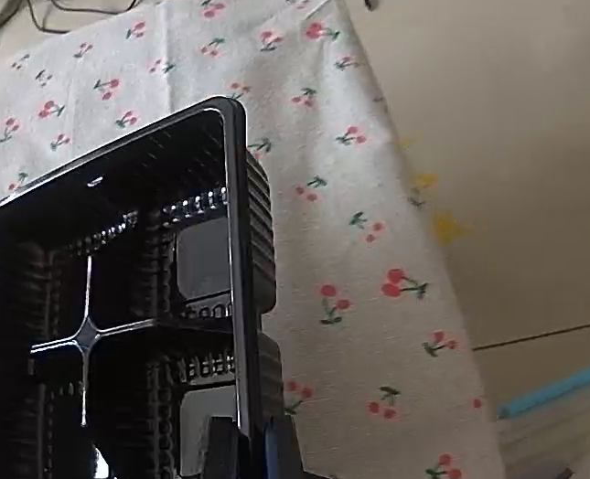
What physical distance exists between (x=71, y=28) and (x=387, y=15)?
50.3cm

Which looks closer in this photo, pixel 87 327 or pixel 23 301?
pixel 87 327

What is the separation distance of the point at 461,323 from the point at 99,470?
142 millimetres

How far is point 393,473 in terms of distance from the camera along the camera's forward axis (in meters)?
0.186

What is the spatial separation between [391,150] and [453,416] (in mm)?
120

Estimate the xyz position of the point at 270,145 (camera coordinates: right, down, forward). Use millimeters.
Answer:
(-11, -43, 255)

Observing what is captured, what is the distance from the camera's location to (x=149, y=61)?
11.41 inches

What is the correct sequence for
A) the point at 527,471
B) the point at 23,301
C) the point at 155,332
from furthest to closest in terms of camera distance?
the point at 527,471 > the point at 23,301 > the point at 155,332

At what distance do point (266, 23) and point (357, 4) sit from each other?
506mm

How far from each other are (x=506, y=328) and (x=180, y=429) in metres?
0.440

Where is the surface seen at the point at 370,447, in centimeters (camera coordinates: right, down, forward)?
(2.8, 7.4, 19.1)

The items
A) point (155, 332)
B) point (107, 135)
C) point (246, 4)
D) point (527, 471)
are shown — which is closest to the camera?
point (155, 332)

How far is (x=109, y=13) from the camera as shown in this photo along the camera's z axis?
32.65 inches

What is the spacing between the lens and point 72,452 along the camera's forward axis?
0.150 meters

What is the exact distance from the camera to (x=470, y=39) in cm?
68.3

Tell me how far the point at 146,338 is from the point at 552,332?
1.528ft

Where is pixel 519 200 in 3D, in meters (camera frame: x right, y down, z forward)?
(0.240, -0.045, 0.570)

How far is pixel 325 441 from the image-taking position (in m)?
0.193

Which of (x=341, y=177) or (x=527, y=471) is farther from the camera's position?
(x=527, y=471)

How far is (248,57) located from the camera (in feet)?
0.923

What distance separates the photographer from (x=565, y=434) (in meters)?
0.342

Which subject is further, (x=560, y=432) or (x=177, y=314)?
(x=560, y=432)

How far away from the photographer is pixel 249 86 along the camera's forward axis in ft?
0.892
